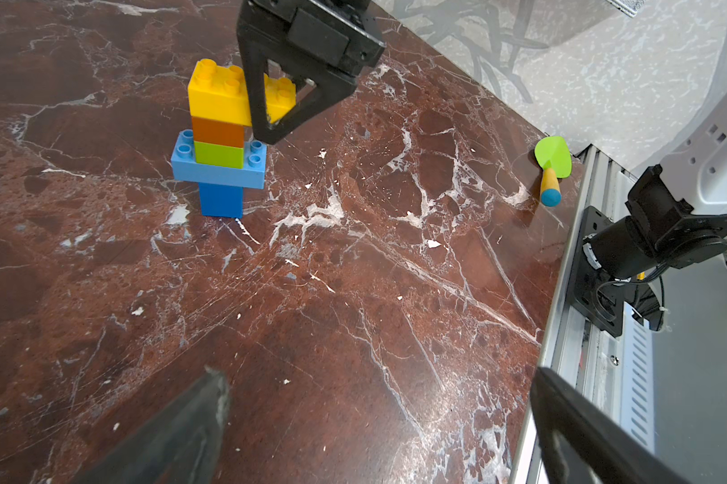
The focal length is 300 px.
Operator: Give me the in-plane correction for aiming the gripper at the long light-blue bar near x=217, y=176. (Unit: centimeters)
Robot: 12.3 cm left, then 0.7 cm up.
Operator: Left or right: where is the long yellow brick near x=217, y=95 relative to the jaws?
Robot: Left.
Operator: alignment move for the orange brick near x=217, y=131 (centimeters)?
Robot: 10.9 cm left, then 4.1 cm up.
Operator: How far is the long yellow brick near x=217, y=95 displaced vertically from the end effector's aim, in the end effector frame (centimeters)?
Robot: 6.4 cm up.
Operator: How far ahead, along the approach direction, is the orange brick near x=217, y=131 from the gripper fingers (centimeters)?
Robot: 14.3 cm.
